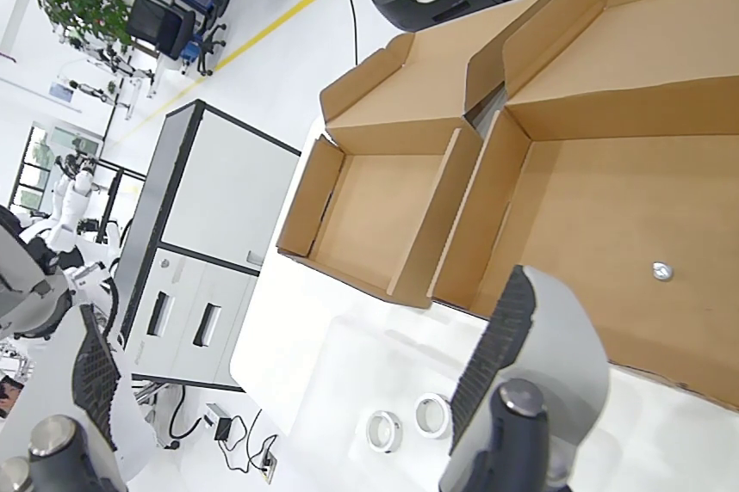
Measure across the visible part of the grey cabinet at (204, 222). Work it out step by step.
Actual size ≈ 70.4 cm
Edges: (165, 380), (231, 118)
Apparent size = sqrt((231 - 165)^2 + (380 - 118)^2) = 270 px
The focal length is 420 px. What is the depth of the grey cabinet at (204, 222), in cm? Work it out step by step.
Distance from the camera = focal length * actual size / apparent size = 420 * 70.4 / 270 = 109.5 cm
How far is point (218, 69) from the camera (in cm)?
396.4
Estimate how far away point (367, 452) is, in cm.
53.4
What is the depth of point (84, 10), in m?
4.439
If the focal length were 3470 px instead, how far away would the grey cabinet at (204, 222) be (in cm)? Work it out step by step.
Distance from the camera = focal length * actual size / apparent size = 3470 * 70.4 / 270 = 904.8 cm
